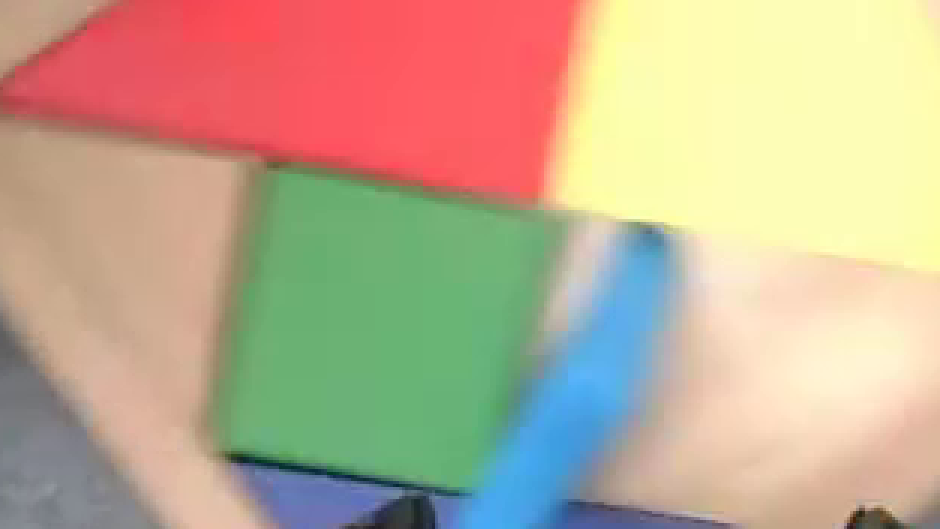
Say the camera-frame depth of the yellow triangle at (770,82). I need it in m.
Approximately 0.168 m.
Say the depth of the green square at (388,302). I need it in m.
Approximately 0.167 m.
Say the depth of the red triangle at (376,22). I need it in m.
Approximately 0.161 m.
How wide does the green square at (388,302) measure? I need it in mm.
Approximately 36 mm.
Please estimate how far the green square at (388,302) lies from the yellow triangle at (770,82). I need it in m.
Approximately 0.055 m.
